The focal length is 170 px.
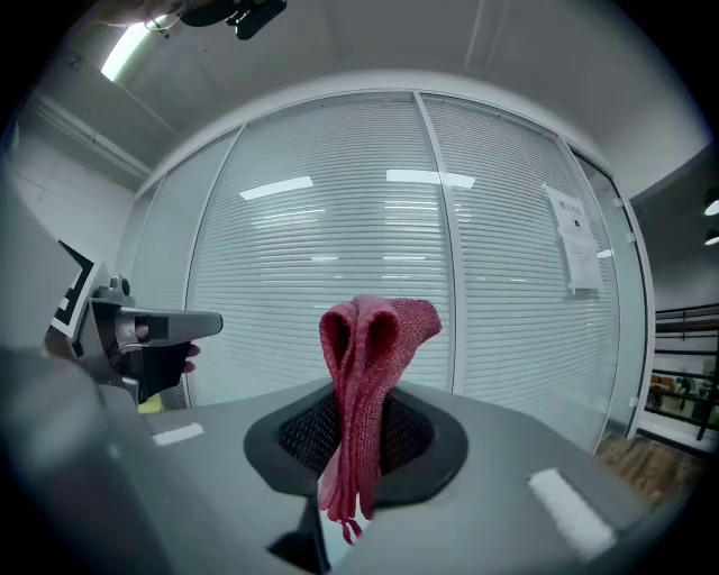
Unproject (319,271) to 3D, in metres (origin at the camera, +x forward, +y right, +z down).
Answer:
(0.520, -0.127, -0.054)

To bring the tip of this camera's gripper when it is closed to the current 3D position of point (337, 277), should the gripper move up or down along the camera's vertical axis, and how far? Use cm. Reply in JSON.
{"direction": "up", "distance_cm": 8.5}

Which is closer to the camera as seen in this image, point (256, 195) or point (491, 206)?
point (491, 206)

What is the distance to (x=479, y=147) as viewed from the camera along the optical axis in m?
0.52

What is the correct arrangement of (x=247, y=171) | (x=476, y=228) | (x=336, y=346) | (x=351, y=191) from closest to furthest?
(x=336, y=346) → (x=476, y=228) → (x=351, y=191) → (x=247, y=171)

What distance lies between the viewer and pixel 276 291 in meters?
0.53

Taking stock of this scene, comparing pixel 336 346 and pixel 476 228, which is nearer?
pixel 336 346

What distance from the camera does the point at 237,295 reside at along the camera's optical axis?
547 mm

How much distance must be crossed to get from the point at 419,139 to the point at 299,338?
2.924 ft

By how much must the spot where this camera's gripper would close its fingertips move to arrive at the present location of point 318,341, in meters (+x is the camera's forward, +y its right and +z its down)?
(0.385, -0.119, 0.109)

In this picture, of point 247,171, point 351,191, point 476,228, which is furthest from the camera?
point 247,171

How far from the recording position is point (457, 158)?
1.695ft

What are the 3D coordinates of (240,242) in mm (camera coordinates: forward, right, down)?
(576, -469, -183)

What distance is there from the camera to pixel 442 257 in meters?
0.48

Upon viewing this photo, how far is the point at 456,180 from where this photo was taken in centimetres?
50.4

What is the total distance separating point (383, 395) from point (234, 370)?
2.296 ft

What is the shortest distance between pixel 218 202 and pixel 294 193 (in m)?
0.44

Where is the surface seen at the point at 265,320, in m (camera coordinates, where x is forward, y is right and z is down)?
(0.521, -0.317, 0.108)

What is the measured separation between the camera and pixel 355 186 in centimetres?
54.8

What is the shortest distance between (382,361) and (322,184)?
661 millimetres

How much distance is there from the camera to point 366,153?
0.57 m

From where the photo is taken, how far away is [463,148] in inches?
20.53

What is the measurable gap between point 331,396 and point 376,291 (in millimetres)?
424

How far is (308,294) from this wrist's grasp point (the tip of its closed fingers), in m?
0.44

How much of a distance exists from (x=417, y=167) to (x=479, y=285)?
46.8 centimetres

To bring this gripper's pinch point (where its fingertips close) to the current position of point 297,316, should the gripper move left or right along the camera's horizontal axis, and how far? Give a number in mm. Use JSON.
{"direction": "left", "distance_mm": 191}

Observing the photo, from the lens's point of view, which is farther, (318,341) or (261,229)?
(261,229)
